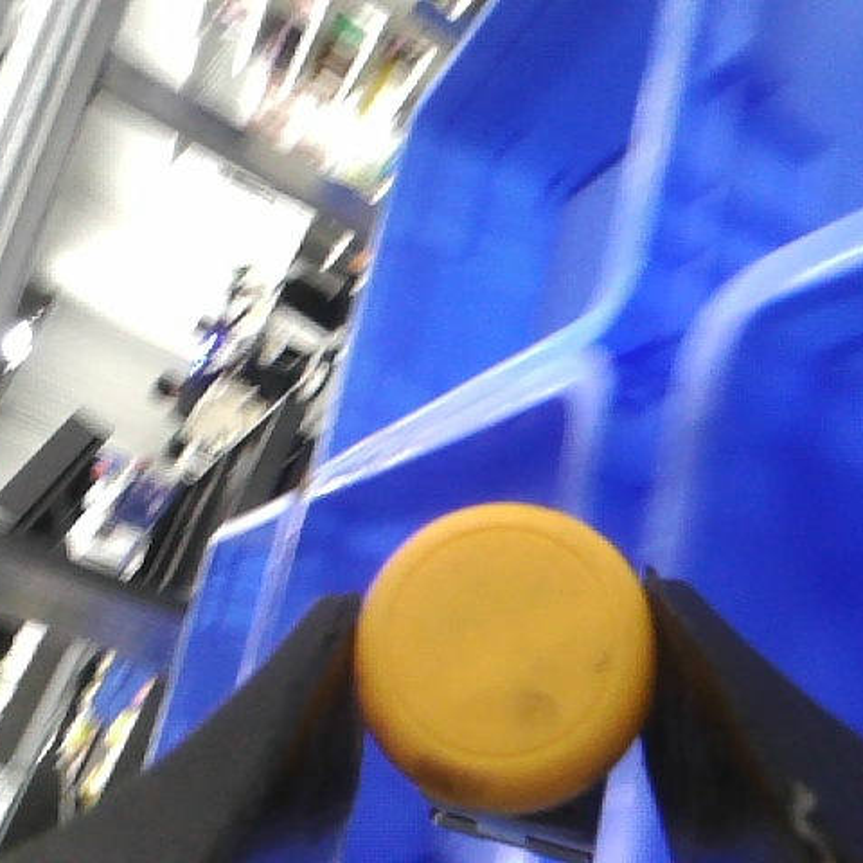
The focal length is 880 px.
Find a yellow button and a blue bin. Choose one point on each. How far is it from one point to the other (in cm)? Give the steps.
Yellow button: pixel (504, 646), depth ≈ 9.6 cm
Blue bin: pixel (860, 498), depth ≈ 24.8 cm
Gap in the image plane ≈ 10.1 cm
Depth gap = 24.8 - 9.6 = 15.2 cm
Straight-line distance = √(gap in the image plane² + depth gap²) = √(10.1² + 15.2²) = 18.2 cm
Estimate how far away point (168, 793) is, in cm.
7.2
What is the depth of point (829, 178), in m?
0.353
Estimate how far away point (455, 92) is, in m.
0.675
